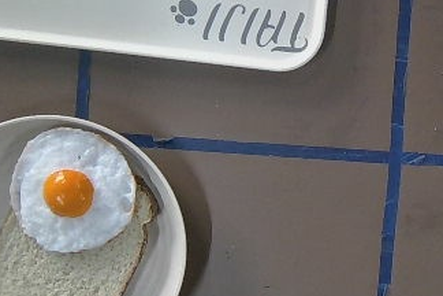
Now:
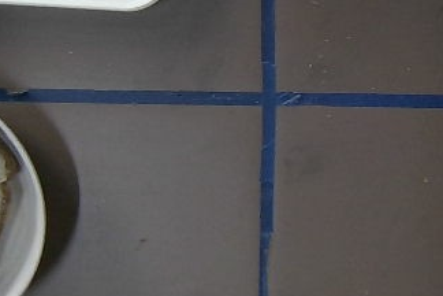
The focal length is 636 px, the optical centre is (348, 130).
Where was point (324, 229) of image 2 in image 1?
[438, 283]
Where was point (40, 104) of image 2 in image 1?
[183, 152]
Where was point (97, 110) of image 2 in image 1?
[236, 160]
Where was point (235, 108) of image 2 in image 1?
[364, 165]
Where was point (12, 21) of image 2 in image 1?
[166, 74]
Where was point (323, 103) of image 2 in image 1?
out of view
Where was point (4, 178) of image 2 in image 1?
[148, 220]
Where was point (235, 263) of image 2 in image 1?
out of view
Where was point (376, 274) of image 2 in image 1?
out of view
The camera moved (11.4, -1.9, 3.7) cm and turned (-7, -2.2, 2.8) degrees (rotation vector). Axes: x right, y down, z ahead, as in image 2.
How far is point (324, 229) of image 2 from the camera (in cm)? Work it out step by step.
In image 1: (438, 283)
Lens distortion: small
Corrected for the turn = (438, 283) rotated by (7, 2.2, -2.8) degrees = (466, 198)
Disparity in x = 466 - 324 = 142 px
Pixels from centre = 466 - 348 = 118 px
Depth = (focal length × move right - pixels from centre × move ahead) / disparity = (636 × 11.4 - 118 × 3.7) / 142 = (7250.4 - 436.6) / 142 = 6813.8 / 142 = 48.0 cm
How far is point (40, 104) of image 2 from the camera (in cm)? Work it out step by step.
In image 1: (183, 152)
Lens distortion: small
Corrected for the turn = (183, 152) rotated by (7, 2.2, -2.8) degrees = (208, 82)
Disparity in x = 208 - 40 = 168 px
Pixels from centre = 208 - 348 = -140 px
Depth = (focal length × move right - pixels from centre × move ahead) / disparity = (636 × 11.4 - (-140) × 3.7) / 168 = (7250.4 - (-518)) / 168 = 7768.4 / 168 = 46.2 cm
